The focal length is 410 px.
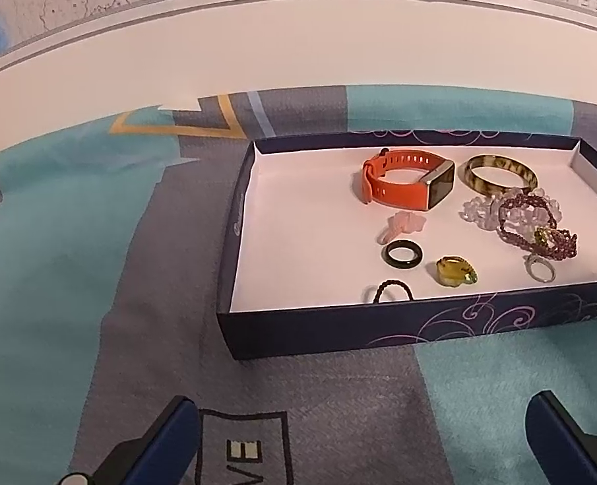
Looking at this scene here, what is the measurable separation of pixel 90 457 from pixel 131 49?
361 mm

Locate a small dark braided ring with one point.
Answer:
(392, 291)

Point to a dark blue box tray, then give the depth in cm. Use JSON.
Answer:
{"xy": [491, 320], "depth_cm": 17.5}

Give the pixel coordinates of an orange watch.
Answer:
[405,178]

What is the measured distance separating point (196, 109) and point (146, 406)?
291 mm

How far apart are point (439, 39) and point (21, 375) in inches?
17.02

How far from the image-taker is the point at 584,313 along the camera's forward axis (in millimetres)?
175

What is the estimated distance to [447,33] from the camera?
343 millimetres

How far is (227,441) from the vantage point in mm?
153

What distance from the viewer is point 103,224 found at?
300mm

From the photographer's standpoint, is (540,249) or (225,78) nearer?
(540,249)

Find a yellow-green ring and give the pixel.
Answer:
(454, 272)

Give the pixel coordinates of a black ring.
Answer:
(403,254)

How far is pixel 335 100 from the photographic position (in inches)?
14.60

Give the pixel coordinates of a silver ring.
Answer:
[538,268]

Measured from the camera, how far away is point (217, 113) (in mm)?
377

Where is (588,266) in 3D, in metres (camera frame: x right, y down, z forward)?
(0.184, 0.012, 0.212)

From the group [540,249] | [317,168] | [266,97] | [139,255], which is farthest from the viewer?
[266,97]

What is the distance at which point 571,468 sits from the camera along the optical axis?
0.218 ft

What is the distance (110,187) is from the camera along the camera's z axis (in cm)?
35.7

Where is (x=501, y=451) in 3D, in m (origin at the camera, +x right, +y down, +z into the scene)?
(0.081, 0.085, 0.135)

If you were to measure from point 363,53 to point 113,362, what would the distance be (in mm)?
335

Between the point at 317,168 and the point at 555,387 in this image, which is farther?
the point at 317,168
